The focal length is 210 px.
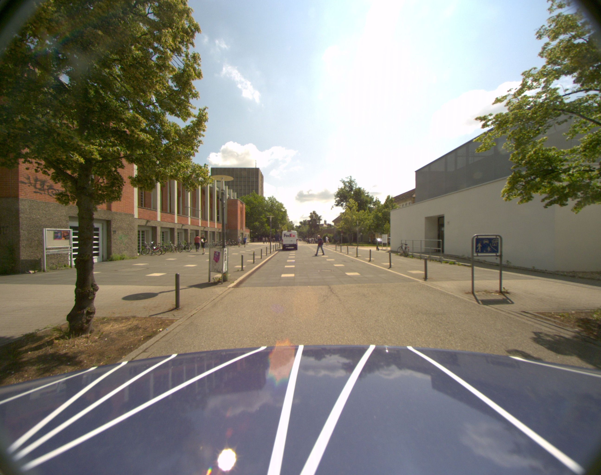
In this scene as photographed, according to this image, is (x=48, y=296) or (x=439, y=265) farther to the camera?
(x=439, y=265)

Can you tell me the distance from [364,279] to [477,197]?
30.7 feet

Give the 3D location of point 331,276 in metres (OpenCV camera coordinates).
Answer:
(1.30, 1.62, 9.32)

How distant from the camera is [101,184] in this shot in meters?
3.83

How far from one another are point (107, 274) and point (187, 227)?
17340 mm

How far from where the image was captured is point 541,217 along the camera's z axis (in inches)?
352

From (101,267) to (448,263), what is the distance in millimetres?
18877

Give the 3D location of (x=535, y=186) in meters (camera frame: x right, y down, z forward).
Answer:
(4.99, -1.14, 4.50)

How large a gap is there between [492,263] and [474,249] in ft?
26.1

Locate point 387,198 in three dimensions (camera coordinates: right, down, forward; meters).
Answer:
(16.85, -8.15, 41.58)

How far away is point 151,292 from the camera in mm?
6736

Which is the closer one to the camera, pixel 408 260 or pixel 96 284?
pixel 96 284

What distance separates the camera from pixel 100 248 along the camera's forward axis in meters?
12.5

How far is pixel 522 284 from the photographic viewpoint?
23.2 ft

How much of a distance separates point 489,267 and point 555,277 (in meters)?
2.53

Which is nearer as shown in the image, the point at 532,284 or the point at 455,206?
the point at 532,284

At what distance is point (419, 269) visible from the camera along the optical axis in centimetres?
1074

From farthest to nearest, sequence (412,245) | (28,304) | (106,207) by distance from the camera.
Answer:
1. (412,245)
2. (28,304)
3. (106,207)

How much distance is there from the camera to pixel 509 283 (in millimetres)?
7283

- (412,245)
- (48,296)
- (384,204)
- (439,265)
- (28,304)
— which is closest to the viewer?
(28,304)

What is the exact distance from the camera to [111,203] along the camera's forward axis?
4.09 meters

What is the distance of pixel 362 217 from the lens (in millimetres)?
41581

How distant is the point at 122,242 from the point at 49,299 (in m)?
9.20
